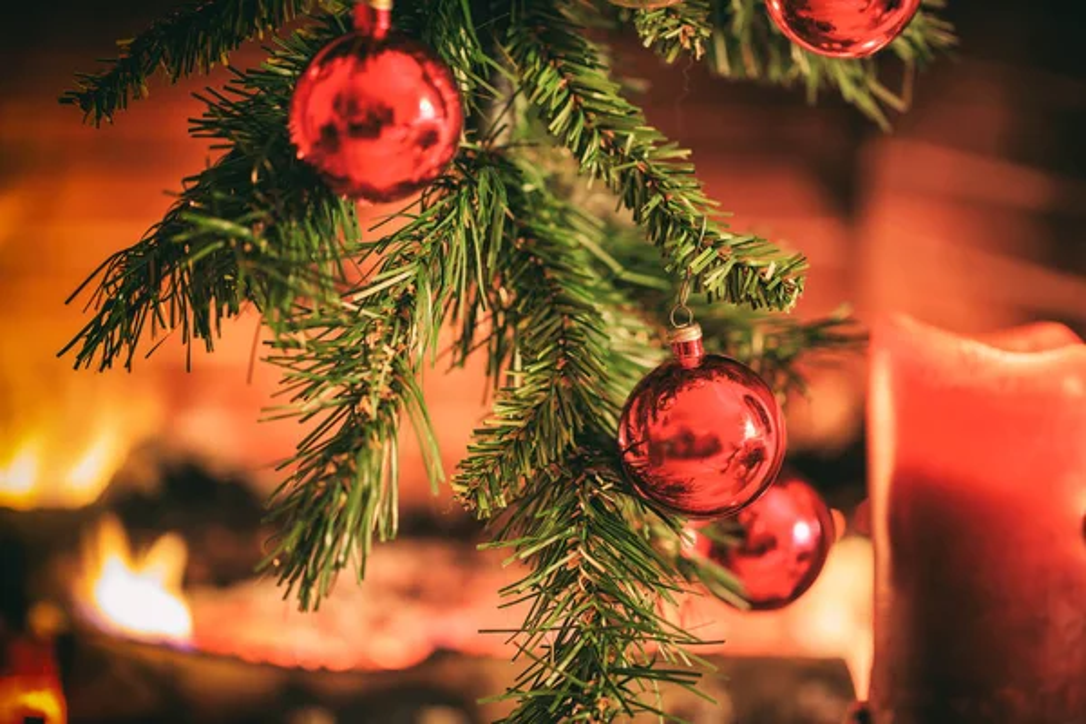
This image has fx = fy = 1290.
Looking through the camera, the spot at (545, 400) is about 40.8 cm away.
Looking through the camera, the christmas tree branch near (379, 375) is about 39.2 cm away.
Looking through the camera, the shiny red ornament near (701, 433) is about 39.2 cm away.
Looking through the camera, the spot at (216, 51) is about 41.6 cm away.
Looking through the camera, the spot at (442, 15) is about 42.0 cm away.
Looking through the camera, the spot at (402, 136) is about 36.2 cm away.
